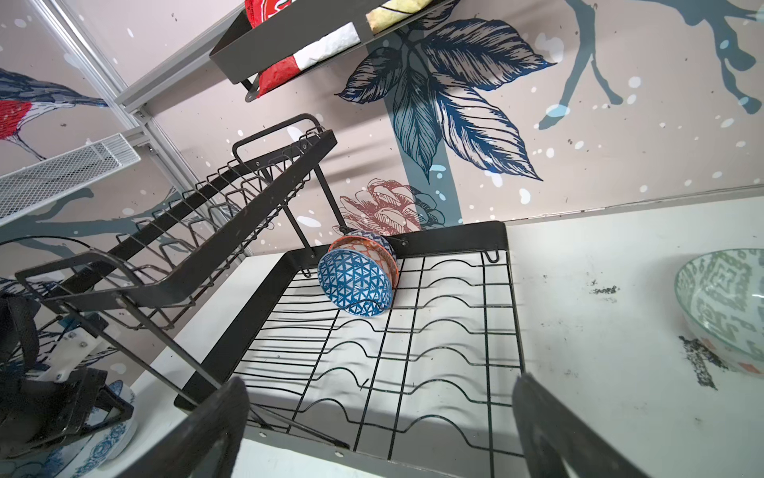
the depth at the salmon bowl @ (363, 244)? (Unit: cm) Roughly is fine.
Around 38 cm.
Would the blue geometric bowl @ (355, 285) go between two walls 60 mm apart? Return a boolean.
false
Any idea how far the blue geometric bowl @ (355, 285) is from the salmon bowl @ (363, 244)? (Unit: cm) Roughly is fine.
I'd say 6 cm.
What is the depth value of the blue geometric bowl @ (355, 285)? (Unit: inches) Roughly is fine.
About 16 in from the camera.
